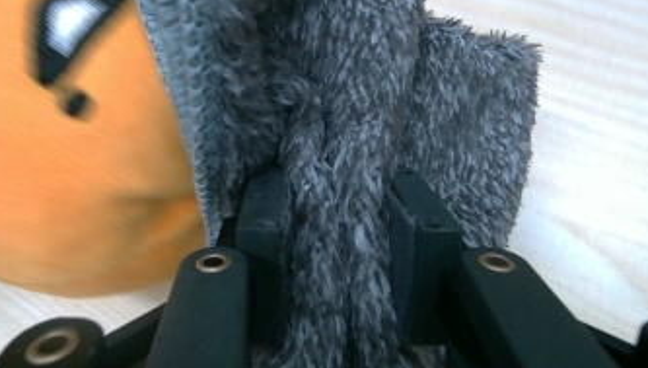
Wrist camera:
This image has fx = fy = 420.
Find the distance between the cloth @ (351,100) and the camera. approximately 9.4 centimeters
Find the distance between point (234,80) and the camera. approximately 8.3 centimeters
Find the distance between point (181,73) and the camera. approximately 7.8 centimeters
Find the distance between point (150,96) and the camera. approximately 10.6 centimeters
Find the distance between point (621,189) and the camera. approximately 16.5 centimeters
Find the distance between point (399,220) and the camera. approximately 8.3 centimeters
